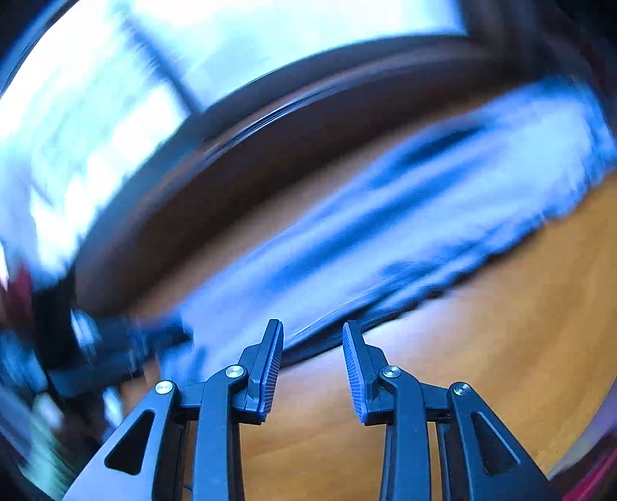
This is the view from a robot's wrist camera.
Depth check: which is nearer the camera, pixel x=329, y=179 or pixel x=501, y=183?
pixel x=501, y=183
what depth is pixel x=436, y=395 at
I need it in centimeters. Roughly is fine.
approximately 7 centimeters
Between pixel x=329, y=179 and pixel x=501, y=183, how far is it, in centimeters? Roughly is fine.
approximately 26 centimeters
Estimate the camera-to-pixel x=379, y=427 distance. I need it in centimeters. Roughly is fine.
approximately 15 centimeters
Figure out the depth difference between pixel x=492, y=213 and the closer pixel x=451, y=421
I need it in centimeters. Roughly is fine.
approximately 16 centimeters
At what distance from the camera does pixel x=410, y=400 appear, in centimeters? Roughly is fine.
approximately 6 centimeters
